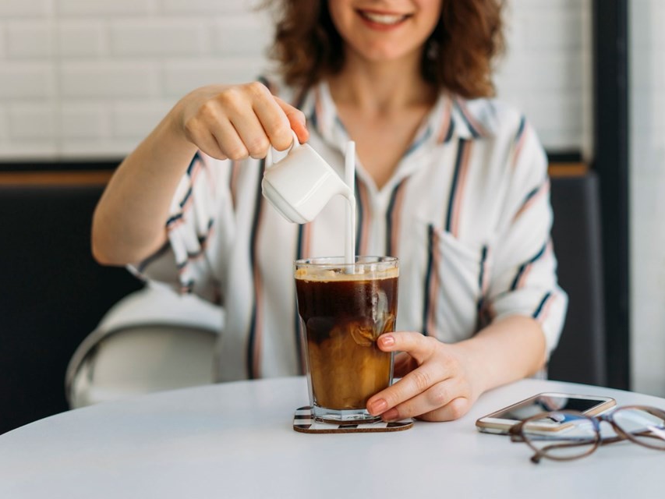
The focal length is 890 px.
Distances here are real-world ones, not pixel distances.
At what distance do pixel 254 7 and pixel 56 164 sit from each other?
607 millimetres

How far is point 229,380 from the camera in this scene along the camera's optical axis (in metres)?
1.54

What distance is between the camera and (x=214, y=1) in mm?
2081

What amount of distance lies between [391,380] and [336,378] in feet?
0.24

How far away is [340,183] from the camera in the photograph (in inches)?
34.1

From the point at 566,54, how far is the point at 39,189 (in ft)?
4.07

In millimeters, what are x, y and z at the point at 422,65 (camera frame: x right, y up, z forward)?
(169, 348, 1679)

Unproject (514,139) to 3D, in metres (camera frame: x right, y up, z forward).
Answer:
(0.32, 0.19, 1.55)

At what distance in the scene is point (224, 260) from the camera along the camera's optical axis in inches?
59.8

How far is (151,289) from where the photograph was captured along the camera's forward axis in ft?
5.92

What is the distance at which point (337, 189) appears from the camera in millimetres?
865

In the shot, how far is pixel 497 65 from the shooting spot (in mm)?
1991

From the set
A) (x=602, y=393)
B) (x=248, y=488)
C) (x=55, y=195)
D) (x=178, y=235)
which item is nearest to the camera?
(x=248, y=488)

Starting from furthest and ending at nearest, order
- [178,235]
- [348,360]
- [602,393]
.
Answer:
1. [178,235]
2. [602,393]
3. [348,360]

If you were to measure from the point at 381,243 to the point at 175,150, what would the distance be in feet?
1.73

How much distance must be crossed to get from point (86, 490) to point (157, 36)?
1556 mm

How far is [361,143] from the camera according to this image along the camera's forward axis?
156 centimetres

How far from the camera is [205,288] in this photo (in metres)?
1.54

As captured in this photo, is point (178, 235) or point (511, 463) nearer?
point (511, 463)

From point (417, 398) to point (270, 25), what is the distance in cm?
138

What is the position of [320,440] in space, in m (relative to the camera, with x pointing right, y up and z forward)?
(-0.01, -0.18, 0.83)

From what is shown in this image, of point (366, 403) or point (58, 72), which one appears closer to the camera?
point (366, 403)

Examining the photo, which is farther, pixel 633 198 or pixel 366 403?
pixel 633 198
